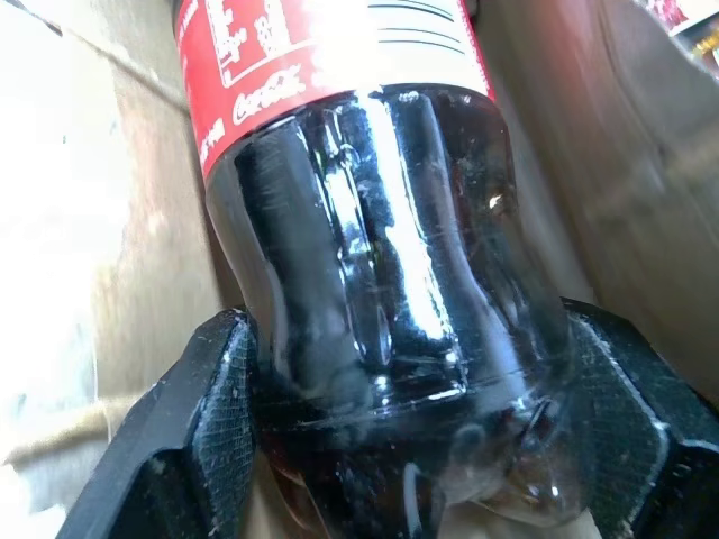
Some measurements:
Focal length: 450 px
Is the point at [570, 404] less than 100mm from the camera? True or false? true
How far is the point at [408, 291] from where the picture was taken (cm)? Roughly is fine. 6cm
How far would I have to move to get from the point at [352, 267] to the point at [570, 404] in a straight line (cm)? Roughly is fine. 4cm
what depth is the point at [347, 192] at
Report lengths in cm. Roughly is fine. 7cm
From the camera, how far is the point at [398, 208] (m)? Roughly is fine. 0.07m
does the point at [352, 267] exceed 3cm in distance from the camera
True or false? true
